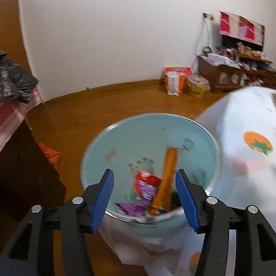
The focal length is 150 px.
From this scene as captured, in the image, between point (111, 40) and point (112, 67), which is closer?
point (111, 40)

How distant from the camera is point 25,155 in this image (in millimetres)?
493

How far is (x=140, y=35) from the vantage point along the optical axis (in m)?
1.55

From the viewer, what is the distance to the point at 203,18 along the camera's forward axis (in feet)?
4.46

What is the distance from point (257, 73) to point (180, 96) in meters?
1.33

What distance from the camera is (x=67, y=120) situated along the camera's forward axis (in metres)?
1.55

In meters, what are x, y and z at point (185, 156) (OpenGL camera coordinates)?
(0.107, -0.042, -0.317)

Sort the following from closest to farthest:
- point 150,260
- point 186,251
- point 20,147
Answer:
point 186,251 → point 150,260 → point 20,147

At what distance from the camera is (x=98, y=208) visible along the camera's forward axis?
0.08 meters

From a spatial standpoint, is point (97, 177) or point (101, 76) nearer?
point (97, 177)

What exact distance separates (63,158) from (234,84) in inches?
86.48

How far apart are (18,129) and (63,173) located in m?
0.62

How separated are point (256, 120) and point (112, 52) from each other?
1879 mm

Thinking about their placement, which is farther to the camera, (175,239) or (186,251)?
(175,239)

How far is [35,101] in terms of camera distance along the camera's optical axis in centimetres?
53.0

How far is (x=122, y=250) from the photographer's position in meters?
0.36

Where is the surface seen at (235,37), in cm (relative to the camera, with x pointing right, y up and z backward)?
(136.7, 144.0, -137.1)

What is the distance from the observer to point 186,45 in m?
1.66

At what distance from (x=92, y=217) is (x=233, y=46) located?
241.6 centimetres

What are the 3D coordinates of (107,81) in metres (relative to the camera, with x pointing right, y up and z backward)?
(-0.437, 0.796, -1.944)

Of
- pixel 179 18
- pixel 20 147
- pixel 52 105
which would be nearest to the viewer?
pixel 20 147

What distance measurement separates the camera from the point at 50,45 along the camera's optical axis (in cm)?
141.6

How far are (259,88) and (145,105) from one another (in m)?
1.28
